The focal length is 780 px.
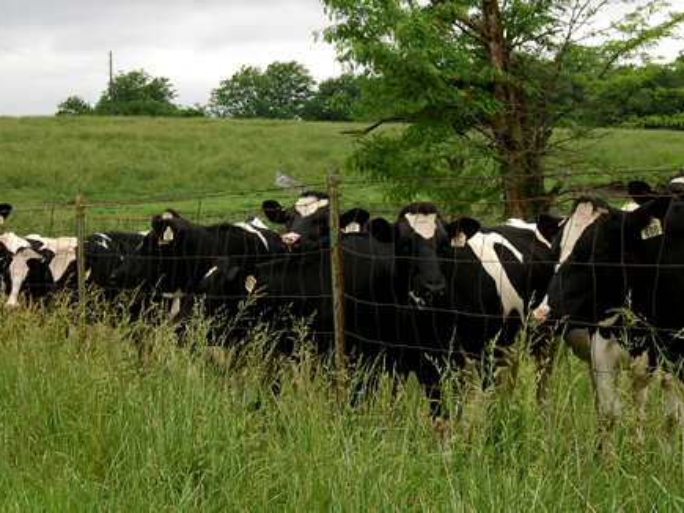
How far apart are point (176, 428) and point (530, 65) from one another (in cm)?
937

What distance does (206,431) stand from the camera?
4.13 meters

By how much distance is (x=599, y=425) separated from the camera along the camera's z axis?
150 inches

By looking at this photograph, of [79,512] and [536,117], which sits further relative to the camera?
[536,117]

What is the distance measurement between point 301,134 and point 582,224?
40.7m

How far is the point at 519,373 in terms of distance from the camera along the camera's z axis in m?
3.61

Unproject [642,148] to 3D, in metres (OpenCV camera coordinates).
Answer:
(15.58, -5.59, 40.42)

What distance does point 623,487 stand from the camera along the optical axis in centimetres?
347

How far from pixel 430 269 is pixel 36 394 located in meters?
2.86

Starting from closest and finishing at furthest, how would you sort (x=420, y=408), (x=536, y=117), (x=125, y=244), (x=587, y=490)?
(x=587, y=490)
(x=420, y=408)
(x=125, y=244)
(x=536, y=117)

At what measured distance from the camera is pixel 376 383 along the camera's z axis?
6.04 metres

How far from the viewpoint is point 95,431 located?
14.3ft

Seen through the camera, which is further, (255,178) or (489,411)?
(255,178)

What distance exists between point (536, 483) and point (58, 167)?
3118cm

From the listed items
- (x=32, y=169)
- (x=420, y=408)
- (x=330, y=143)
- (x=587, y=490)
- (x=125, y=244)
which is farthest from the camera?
(x=330, y=143)

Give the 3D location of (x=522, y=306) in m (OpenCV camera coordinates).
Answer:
(1.50, 0.41, 6.45)

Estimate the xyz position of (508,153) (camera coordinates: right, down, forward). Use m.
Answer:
(2.36, -1.46, 11.03)

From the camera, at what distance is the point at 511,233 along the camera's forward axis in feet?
23.2

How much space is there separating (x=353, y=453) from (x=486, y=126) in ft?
27.7

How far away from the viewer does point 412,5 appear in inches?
437

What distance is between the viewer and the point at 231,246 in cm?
799

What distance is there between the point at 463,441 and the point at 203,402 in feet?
5.04

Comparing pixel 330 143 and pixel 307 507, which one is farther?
pixel 330 143
